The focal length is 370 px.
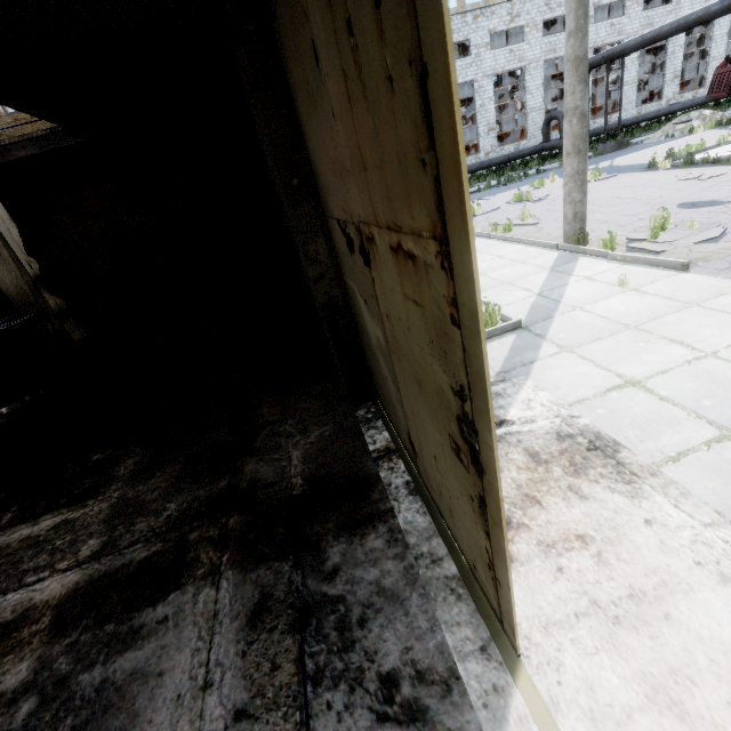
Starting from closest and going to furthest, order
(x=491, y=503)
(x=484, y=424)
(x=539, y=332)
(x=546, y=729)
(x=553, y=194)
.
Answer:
(x=484, y=424) → (x=491, y=503) → (x=546, y=729) → (x=539, y=332) → (x=553, y=194)

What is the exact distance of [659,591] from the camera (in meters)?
2.15

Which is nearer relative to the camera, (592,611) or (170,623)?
(592,611)

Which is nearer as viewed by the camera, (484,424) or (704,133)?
(484,424)

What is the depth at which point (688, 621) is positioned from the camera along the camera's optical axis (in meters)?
1.99

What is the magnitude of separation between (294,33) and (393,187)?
60.5 inches

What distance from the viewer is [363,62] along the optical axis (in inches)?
47.2

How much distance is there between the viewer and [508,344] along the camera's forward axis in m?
5.47

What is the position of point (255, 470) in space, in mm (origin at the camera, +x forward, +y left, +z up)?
(3732, 1126, -1067)

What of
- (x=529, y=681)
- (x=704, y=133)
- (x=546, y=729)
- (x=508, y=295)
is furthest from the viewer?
(x=704, y=133)

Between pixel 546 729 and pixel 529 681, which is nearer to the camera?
pixel 546 729

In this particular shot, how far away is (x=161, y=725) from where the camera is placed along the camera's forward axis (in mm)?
2004

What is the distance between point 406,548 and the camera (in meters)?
2.56

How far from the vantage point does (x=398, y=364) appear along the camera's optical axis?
92.8 inches

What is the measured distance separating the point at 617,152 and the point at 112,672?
99.3 ft

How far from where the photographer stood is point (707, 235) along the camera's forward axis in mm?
7082

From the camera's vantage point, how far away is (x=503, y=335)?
5766 mm

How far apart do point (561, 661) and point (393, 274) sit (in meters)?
2.12

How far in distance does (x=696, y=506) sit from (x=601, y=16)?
59.9 meters

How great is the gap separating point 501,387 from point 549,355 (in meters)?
1.06

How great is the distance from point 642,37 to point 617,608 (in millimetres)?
27933

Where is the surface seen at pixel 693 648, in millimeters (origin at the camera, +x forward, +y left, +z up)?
(1880, -1689, -1454)

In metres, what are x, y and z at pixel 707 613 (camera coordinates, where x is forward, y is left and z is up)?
(2.03, -1.90, -1.38)
